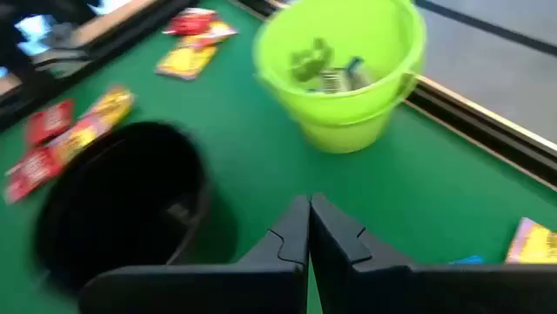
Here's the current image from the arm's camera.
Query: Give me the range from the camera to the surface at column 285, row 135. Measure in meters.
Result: about 0.352m
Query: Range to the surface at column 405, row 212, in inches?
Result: about 10.9in
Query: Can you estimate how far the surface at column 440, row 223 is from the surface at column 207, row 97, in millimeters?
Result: about 335mm
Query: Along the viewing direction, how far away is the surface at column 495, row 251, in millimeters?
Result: about 243mm
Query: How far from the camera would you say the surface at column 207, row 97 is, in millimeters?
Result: about 415mm
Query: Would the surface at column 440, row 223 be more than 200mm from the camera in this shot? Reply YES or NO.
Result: YES
